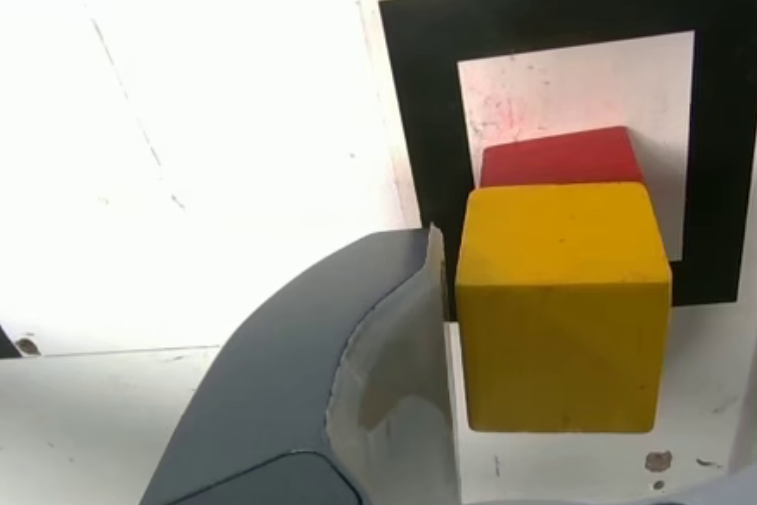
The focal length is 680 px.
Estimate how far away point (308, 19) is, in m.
0.18
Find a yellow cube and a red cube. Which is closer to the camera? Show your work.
Yellow cube: pixel (560, 308), depth ≈ 12.3 cm
Red cube: pixel (560, 158), depth ≈ 18.1 cm
Comparison: 12.3 < 18.1
Answer: yellow cube
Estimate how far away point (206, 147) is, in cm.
20.3
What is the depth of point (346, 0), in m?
0.17
